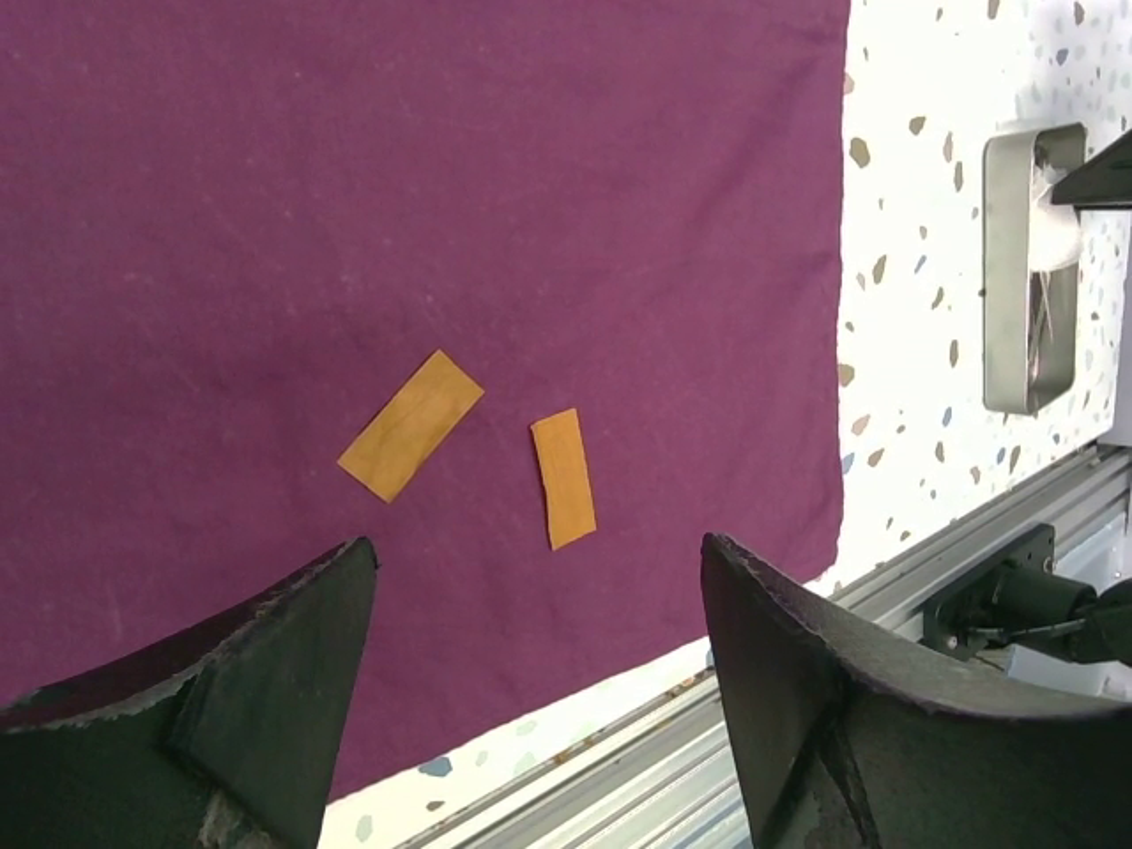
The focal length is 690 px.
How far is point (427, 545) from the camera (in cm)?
26.9
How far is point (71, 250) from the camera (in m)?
0.193
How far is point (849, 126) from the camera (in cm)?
38.4
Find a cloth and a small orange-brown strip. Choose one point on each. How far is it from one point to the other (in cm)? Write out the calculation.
Cloth: at (273, 202), depth ≈ 22.0 cm
Small orange-brown strip: at (437, 397), depth ≈ 26.3 cm
Gap across the image ≈ 7.5 cm
Depth gap = 26.3 - 22.0 = 4.3 cm
Distance = √(gap across the image² + depth gap²) = √(7.5² + 4.3²) = 8.6 cm
